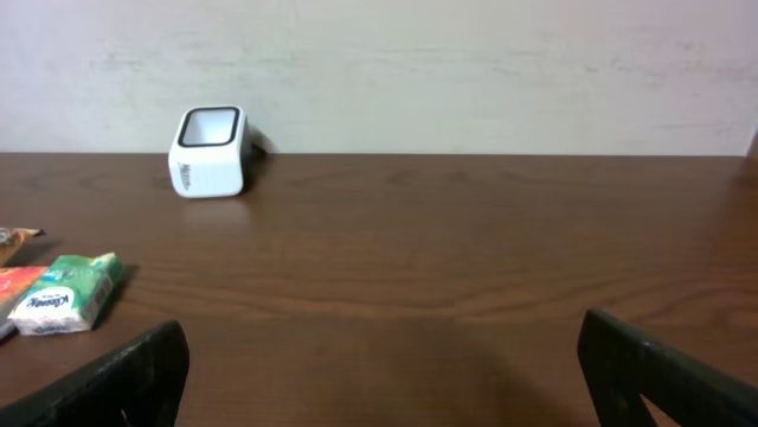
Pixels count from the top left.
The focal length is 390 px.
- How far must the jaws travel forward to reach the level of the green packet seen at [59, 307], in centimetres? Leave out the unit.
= 16.6
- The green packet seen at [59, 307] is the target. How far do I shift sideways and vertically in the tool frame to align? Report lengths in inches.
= 9.8 to the left / 4.7 down
